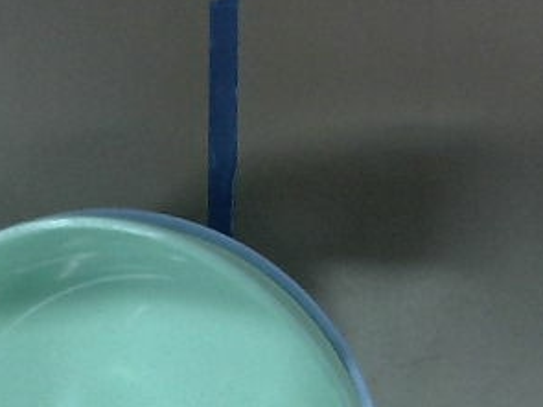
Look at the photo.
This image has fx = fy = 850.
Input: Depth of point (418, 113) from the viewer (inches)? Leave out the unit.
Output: 12.2
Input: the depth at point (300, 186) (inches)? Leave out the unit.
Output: 12.3
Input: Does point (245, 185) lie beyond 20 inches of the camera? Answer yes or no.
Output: No
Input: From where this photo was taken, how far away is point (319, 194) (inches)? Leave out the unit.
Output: 12.3
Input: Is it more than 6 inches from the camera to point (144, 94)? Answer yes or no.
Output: Yes
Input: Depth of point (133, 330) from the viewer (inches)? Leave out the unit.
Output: 11.4
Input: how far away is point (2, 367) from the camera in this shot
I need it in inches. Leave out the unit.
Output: 10.7
